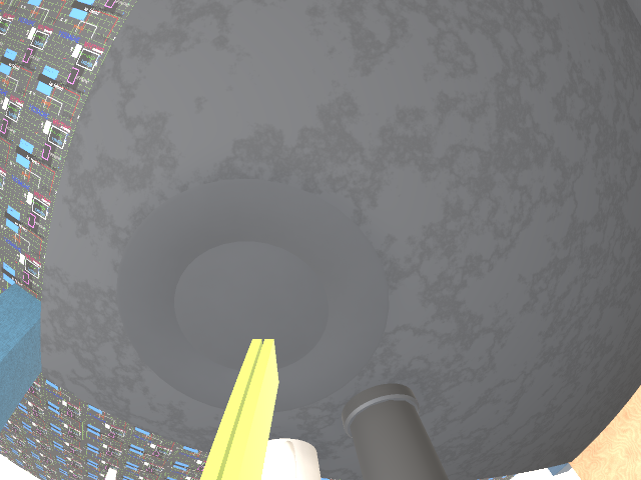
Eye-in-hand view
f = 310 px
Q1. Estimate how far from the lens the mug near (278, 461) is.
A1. Around 29.1 cm.

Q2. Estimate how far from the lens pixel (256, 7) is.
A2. Around 17.5 cm.

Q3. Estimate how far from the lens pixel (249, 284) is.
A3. Around 24.3 cm.

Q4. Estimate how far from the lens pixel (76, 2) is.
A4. Around 73.7 cm.

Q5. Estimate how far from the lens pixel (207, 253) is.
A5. Around 22.9 cm.

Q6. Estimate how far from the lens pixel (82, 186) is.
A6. Around 19.9 cm.

